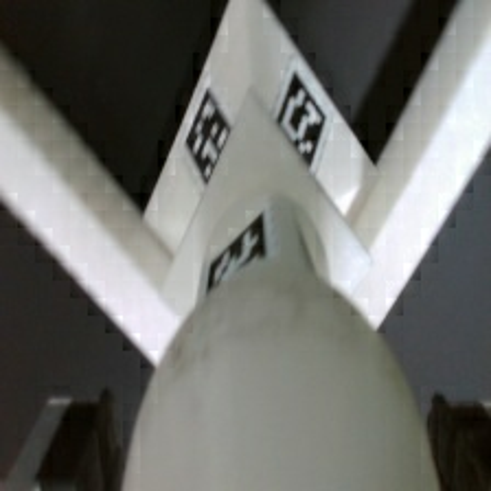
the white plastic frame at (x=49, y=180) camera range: 151 millimeters
